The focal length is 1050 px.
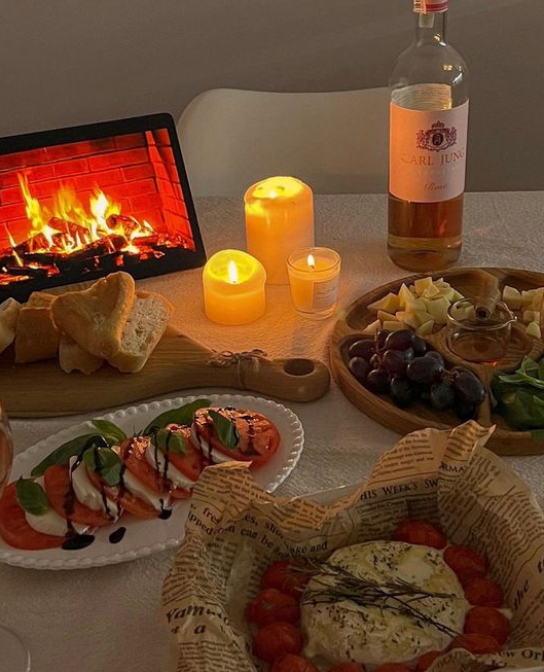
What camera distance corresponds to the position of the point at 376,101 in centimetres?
186

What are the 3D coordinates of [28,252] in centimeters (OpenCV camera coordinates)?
(-33, -11, 142)

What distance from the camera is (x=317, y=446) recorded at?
109 cm

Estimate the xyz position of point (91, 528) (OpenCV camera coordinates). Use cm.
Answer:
(-16, 17, 94)

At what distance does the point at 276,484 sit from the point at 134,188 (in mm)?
610

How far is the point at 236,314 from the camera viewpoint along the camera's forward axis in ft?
4.33

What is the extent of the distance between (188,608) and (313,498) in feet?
0.53

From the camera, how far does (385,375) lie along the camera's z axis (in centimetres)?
113

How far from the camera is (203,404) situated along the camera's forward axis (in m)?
1.07

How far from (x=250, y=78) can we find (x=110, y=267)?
3.63 feet

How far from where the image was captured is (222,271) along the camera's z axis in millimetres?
1302

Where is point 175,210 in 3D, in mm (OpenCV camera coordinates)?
(-134, -174, 1465)

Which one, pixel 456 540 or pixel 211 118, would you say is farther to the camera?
pixel 211 118

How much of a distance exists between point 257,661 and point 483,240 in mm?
849

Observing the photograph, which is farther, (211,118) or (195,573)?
(211,118)

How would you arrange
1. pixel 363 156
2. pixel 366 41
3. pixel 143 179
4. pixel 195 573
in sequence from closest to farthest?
pixel 195 573, pixel 143 179, pixel 363 156, pixel 366 41

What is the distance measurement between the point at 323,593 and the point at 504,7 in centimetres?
187

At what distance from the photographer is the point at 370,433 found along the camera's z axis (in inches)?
43.5

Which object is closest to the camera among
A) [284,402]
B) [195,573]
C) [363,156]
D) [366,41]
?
[195,573]

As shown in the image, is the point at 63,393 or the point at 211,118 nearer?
the point at 63,393

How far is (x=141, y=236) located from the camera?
147cm

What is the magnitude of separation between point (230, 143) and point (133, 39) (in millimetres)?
596

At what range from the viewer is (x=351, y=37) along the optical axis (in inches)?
92.6
